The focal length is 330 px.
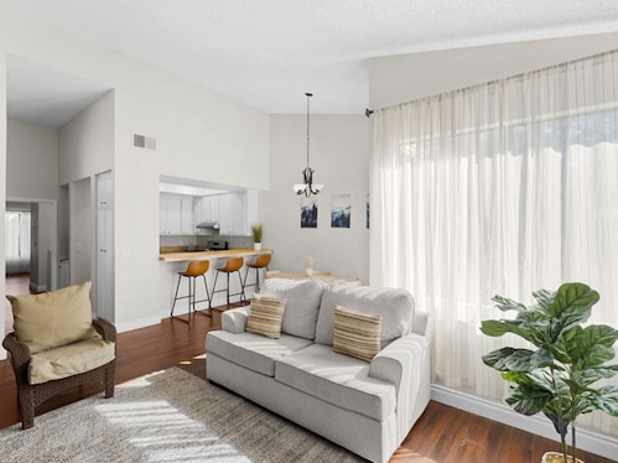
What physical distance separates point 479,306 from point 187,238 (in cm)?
652

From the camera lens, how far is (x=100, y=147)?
15.4ft

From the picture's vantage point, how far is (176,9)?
3.16m

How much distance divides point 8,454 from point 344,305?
257 cm

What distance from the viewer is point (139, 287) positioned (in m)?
4.71

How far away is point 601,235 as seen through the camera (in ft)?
8.11

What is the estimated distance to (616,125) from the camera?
2425 millimetres

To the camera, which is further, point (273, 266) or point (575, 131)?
point (273, 266)

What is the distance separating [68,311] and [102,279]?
96.4 inches

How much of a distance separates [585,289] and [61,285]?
25.2 ft

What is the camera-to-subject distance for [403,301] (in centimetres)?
283

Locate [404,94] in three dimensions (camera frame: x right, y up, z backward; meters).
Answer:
(0.97, 1.41, -3.44)

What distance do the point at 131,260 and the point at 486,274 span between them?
174 inches

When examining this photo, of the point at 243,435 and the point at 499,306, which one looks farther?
the point at 243,435

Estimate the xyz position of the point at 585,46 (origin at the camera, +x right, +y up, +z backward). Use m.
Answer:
(2.02, 1.37, -2.53)

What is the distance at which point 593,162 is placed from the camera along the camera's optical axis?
2504 millimetres

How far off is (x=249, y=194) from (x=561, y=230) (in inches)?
208

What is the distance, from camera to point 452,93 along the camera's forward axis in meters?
3.11

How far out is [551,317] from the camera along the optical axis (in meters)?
1.77

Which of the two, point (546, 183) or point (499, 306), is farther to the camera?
point (546, 183)

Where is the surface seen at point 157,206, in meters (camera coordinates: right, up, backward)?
(-2.37, 0.40, -4.97)

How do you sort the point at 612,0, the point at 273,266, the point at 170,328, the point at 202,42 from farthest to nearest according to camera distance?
the point at 273,266
the point at 170,328
the point at 202,42
the point at 612,0

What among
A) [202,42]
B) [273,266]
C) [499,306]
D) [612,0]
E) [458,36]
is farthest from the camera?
[273,266]
